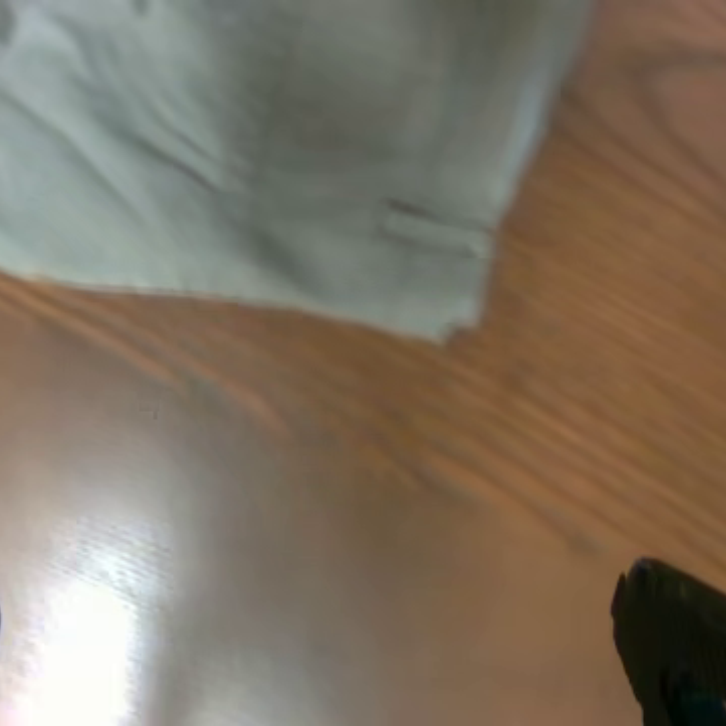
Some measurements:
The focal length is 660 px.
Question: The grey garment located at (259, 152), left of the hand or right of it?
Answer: Left, as far as I can tell.

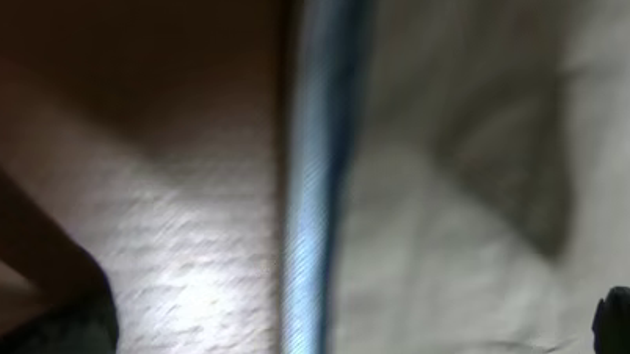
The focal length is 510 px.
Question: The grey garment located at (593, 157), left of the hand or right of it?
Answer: Right, as far as I can tell.

